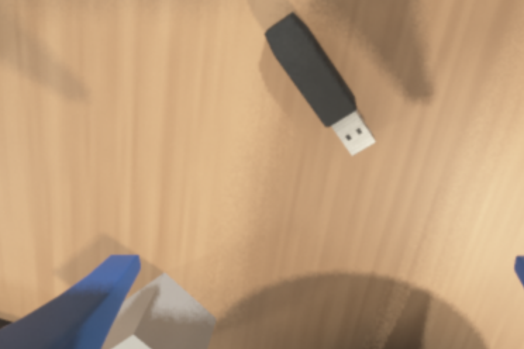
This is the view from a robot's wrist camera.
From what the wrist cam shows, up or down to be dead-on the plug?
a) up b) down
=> a
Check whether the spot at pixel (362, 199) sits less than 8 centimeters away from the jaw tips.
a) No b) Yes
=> b
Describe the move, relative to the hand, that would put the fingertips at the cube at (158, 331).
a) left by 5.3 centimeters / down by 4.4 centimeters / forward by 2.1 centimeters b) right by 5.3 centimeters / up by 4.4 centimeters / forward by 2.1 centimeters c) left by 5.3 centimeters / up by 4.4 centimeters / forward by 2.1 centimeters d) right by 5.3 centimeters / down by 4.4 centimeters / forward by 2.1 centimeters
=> a
